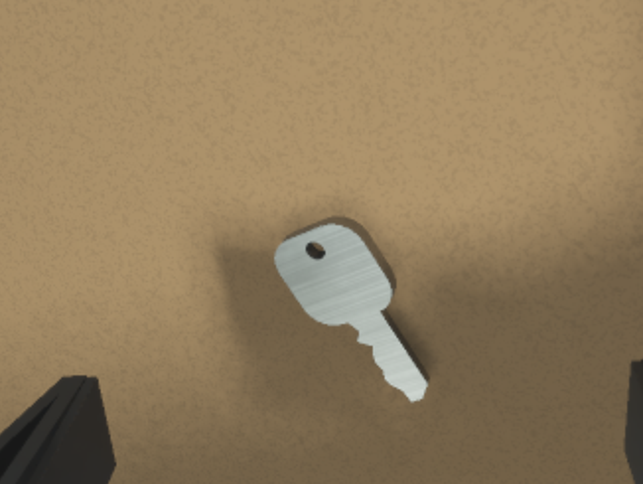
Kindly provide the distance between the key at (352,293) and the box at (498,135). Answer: Approximately 4.5 cm.
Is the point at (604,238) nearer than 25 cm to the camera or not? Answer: Yep.
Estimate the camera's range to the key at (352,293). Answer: Approximately 16.5 cm.
